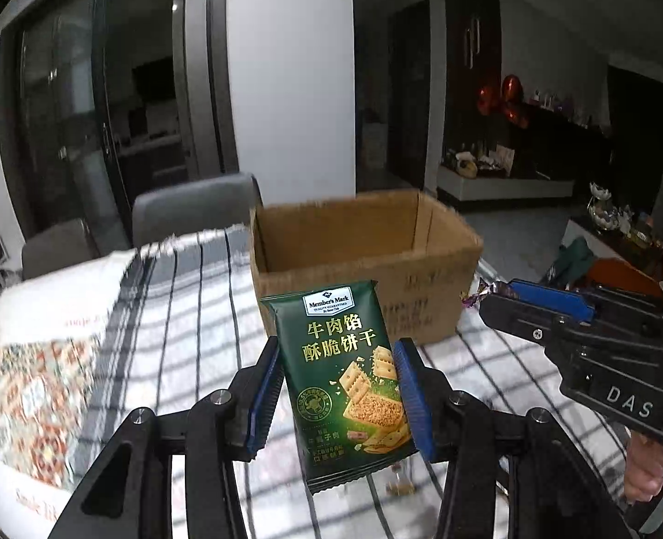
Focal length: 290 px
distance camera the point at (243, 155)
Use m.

About 1.25 meters.

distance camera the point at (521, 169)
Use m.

About 2.32 meters.

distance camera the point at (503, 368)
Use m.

About 0.30 meters.

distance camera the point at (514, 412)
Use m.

About 0.25 meters.

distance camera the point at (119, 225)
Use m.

About 1.32 meters.

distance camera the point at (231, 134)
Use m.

About 1.17 meters.

